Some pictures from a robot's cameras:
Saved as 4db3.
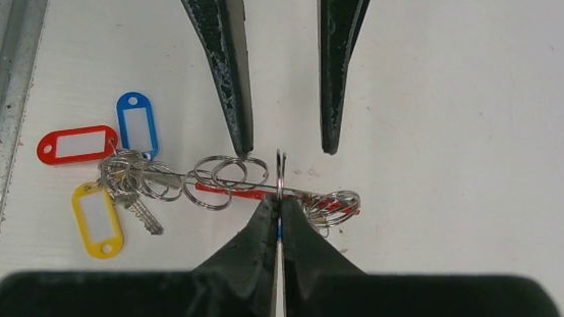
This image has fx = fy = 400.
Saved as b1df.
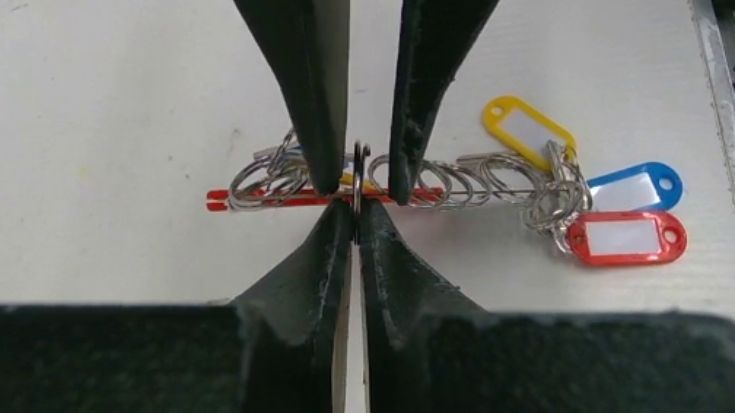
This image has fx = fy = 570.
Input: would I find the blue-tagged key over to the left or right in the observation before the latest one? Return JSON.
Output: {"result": "left"}
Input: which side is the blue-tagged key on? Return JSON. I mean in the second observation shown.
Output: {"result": "right"}
